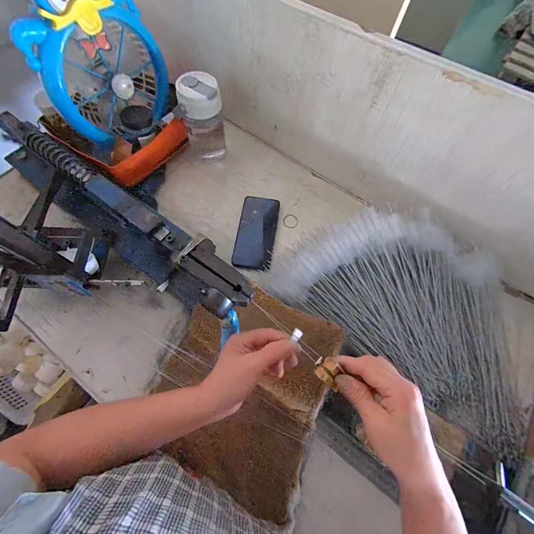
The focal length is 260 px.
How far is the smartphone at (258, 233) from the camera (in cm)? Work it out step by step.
Edges: (262, 197), (249, 269)
Physical size across the view ≈ 14.9 cm
Size in the image = √((262 − 249)² + (269 − 197)²) = 73 px
Depth = focal length × physical size / size in the image = 260 × 14.9 / 73 = 53.1 cm
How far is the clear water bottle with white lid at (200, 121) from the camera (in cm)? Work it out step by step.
Edges: (194, 71), (209, 160)
Physical size across the view ≈ 19.1 cm
Size in the image = √((209 − 194)² + (160 − 71)²) = 90 px
Depth = focal length × physical size / size in the image = 260 × 19.1 / 90 = 55.2 cm
